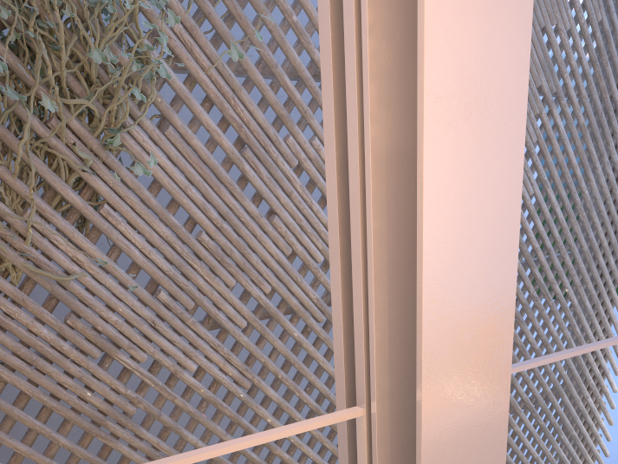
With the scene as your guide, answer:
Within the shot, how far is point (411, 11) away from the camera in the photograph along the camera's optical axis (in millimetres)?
851

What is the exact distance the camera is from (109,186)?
2272 millimetres

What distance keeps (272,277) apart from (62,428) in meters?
0.89

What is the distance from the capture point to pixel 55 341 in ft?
6.93

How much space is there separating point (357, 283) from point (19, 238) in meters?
1.48

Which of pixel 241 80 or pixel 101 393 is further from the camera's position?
pixel 241 80

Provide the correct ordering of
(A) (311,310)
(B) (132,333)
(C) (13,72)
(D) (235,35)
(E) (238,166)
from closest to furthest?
1. (C) (13,72)
2. (B) (132,333)
3. (E) (238,166)
4. (A) (311,310)
5. (D) (235,35)

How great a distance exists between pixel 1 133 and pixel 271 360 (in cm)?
114

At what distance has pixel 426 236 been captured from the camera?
77cm

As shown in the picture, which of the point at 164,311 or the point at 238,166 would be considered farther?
the point at 238,166

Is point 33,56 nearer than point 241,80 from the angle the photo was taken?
Yes

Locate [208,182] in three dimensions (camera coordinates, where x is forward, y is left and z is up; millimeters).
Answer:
(2490, 316, 139)

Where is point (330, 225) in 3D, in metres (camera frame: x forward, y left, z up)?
(0.89, -0.03, 0.01)

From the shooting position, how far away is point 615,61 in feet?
13.6

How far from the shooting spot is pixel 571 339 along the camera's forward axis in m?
4.10

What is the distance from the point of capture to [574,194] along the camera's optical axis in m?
3.99

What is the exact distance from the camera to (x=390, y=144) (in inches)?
33.1

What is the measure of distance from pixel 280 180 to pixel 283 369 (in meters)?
0.66

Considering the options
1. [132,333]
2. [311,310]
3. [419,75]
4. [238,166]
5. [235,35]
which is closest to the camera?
[419,75]

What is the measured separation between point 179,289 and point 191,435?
19.1 inches

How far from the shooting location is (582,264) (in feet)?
13.5

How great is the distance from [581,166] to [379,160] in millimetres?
3563

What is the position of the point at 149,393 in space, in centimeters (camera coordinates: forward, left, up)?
(377, 85, -80)
